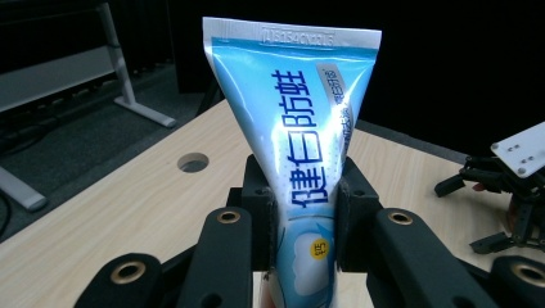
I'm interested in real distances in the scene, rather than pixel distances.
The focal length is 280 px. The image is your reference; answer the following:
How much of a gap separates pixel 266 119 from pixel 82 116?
197.5cm

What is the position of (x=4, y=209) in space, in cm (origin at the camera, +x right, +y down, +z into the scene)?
(-110.0, 22.9, 113.8)

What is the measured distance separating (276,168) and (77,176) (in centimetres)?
153.5

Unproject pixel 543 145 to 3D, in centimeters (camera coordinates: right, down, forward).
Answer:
(30.0, -1.0, 30.8)

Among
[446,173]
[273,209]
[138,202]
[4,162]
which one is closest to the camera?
[273,209]

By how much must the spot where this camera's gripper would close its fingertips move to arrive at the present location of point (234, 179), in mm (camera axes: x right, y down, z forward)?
(-68, 30, 313)

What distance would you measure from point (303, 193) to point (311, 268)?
22mm

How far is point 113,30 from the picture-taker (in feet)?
4.89

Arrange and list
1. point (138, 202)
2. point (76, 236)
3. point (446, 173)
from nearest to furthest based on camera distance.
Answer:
point (76, 236), point (138, 202), point (446, 173)

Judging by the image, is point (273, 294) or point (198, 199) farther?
point (198, 199)

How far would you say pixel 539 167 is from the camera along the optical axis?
301 mm

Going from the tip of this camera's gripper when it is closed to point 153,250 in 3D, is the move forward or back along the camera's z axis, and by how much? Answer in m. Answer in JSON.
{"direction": "forward", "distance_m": 0.212}

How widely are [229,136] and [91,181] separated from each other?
3.608 feet

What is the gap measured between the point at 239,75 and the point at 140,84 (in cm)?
223.7

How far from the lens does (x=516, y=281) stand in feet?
0.18

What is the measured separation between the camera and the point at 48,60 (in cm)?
138.5

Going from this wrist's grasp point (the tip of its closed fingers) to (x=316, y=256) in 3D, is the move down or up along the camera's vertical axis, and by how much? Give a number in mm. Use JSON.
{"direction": "down", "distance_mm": 23}

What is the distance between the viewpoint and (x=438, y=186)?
0.42m

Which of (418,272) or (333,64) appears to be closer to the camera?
(418,272)

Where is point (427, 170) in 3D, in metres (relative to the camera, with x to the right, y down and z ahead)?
(0.264, 0.027, 0.475)

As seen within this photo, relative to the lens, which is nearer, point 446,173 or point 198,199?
point 198,199

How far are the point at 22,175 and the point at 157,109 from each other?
762mm

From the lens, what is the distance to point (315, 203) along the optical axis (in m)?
0.08

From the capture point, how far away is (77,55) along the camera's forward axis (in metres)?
1.44

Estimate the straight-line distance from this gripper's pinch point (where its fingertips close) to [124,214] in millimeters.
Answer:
328

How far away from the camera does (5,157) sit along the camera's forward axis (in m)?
1.36

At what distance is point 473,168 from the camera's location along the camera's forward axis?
0.41 meters
